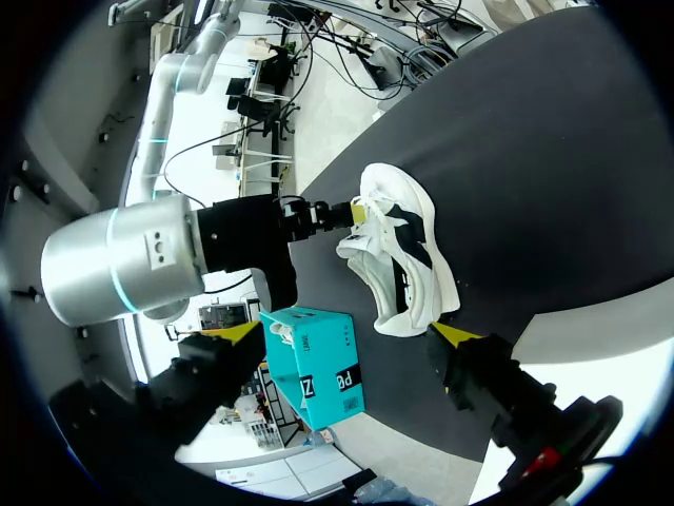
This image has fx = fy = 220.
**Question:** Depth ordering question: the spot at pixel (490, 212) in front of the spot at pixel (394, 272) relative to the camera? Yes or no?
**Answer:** yes

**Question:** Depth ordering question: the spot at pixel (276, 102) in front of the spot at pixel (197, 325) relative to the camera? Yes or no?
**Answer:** no

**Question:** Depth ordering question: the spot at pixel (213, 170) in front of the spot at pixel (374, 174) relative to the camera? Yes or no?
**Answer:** no

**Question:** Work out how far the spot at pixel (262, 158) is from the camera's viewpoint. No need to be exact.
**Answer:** around 3.3 meters

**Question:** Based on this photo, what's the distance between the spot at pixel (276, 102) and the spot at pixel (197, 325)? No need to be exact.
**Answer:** around 4.0 meters

